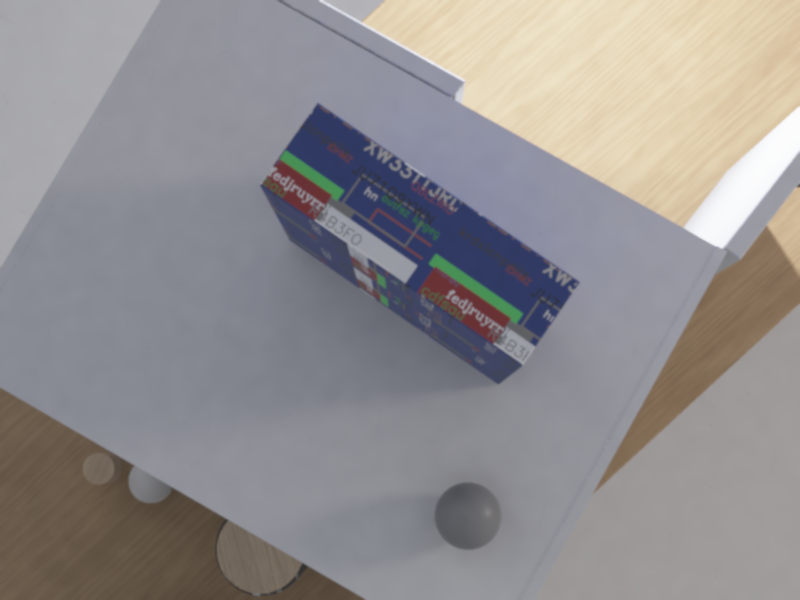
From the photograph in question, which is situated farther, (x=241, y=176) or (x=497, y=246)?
(x=241, y=176)

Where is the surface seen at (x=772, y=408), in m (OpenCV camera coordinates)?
(0.593, 0.173, 2.565)

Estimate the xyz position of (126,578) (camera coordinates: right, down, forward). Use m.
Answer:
(-0.278, 0.283, 1.637)

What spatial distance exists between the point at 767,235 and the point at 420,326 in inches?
29.35

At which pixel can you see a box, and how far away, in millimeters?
(414, 246), 841 millimeters

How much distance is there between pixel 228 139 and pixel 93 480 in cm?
63.4

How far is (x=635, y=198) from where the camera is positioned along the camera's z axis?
167.2 centimetres

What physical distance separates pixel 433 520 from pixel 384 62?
0.305m

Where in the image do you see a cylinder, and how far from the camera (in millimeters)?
(102, 468), 1604 millimeters

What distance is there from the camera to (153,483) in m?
1.602

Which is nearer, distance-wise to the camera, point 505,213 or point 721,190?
point 505,213

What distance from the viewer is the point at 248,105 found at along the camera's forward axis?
1.073 meters

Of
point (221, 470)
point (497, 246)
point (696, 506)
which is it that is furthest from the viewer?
point (696, 506)

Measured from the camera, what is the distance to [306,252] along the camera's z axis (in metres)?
1.064

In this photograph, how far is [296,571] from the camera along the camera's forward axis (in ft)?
4.962

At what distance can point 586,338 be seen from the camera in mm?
1057

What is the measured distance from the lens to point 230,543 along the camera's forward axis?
151.4 cm

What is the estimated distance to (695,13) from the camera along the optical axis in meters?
1.691

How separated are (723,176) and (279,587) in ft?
2.034
